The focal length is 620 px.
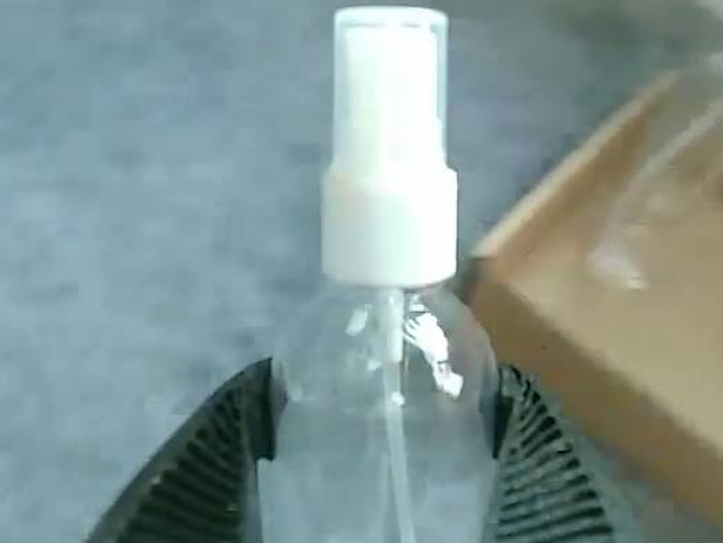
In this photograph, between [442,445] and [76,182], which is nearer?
[442,445]

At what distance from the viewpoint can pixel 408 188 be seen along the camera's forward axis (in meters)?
0.100

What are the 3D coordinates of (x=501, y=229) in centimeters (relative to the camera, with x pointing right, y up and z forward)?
(4.7, 1.4, 20.5)

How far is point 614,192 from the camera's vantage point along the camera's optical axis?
0.277 m

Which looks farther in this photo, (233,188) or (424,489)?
(233,188)

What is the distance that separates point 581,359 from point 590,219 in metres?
0.101

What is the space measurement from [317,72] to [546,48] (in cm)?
13.1

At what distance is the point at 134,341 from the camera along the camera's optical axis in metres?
0.221

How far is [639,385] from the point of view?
17.6 centimetres

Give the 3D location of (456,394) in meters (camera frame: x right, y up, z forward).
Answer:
(0.017, -0.022, 0.109)

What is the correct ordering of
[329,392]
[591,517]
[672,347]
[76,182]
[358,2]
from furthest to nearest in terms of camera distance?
1. [358,2]
2. [76,182]
3. [672,347]
4. [329,392]
5. [591,517]

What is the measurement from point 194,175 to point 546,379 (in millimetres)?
165

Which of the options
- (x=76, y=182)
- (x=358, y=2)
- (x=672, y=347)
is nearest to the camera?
(x=672, y=347)

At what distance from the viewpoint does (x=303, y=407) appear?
11.5 cm

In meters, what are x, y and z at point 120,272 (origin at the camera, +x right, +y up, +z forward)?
(-0.089, 0.000, 0.237)

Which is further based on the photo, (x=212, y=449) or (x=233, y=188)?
(x=233, y=188)

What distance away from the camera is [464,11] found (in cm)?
35.7

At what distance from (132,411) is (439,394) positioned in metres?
0.133

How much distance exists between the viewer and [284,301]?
234 millimetres

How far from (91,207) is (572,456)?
0.718 feet

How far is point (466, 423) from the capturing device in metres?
0.112

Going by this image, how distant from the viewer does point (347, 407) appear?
11.0cm

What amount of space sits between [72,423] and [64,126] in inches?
5.53
